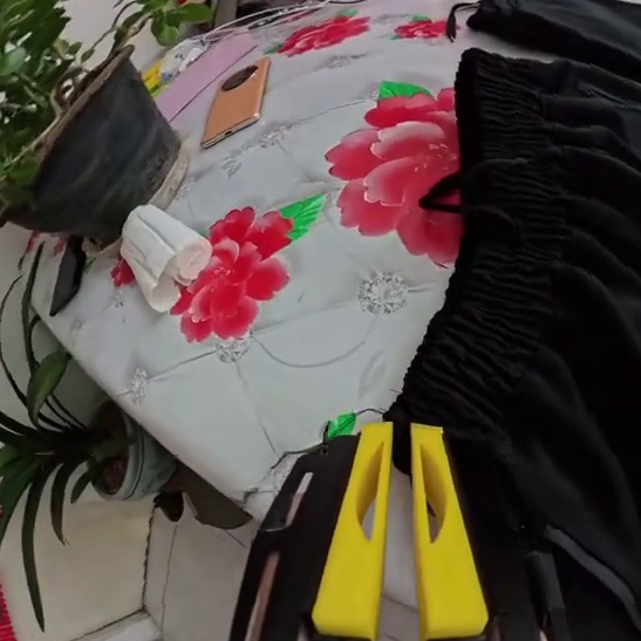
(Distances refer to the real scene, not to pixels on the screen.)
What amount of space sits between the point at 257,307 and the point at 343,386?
110 mm

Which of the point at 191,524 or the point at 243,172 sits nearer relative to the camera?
the point at 243,172

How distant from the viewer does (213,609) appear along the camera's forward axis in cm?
114.7

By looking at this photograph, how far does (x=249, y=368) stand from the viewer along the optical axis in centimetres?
27.5

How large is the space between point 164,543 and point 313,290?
1.76m

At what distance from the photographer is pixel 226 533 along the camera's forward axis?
1218mm

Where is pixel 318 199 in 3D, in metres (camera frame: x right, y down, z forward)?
(-0.006, -0.114, 0.315)

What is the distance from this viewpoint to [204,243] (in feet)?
1.09

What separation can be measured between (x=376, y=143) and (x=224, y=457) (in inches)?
12.56

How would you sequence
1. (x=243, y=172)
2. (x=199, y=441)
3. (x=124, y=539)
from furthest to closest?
(x=124, y=539)
(x=243, y=172)
(x=199, y=441)

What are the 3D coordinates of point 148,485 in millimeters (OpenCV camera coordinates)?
(-517, 415, 813)

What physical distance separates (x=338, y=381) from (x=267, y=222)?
181 millimetres

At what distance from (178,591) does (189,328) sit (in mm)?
1746

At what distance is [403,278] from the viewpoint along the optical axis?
0.25 metres

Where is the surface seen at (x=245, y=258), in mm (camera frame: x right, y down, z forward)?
(-72, -61, 326)

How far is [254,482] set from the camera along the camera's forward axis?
240 millimetres

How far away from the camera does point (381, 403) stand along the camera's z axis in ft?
0.71

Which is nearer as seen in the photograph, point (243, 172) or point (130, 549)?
point (243, 172)

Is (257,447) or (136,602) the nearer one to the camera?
(257,447)

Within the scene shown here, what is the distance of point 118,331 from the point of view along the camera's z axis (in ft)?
1.25

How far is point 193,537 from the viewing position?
129.8cm

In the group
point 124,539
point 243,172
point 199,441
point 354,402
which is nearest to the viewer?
point 354,402

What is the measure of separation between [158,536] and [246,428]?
67.43 inches
